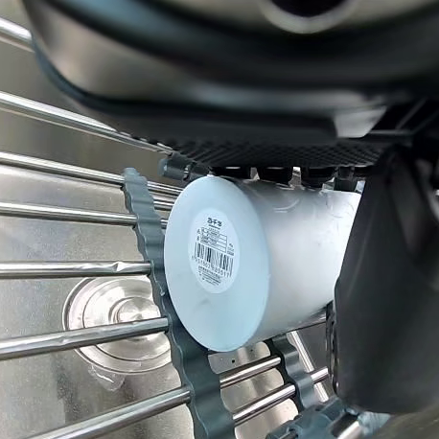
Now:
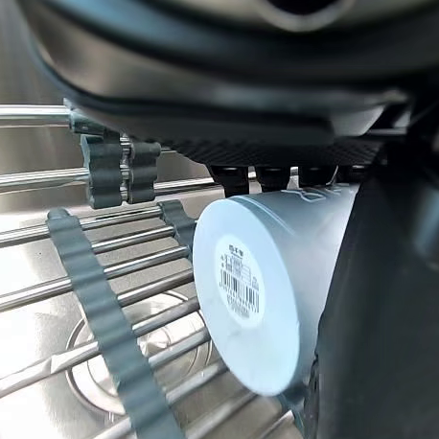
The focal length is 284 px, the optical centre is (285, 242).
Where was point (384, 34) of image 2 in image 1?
on the gripper
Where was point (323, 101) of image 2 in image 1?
on the gripper
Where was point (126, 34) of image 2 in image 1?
on the gripper
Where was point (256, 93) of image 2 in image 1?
on the gripper
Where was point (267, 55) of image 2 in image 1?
on the gripper
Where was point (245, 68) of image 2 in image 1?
on the gripper
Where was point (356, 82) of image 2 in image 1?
on the gripper
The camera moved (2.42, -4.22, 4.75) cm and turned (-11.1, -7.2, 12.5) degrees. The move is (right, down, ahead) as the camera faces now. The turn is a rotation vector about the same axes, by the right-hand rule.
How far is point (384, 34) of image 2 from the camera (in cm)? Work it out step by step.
Same point in image 1: it moves with the camera, so can't triangulate
Depth by eye ≈ 3.7 cm
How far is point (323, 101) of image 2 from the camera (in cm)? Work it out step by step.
Same point in image 1: it moves with the camera, so can't triangulate
Depth by eye ≈ 4.5 cm
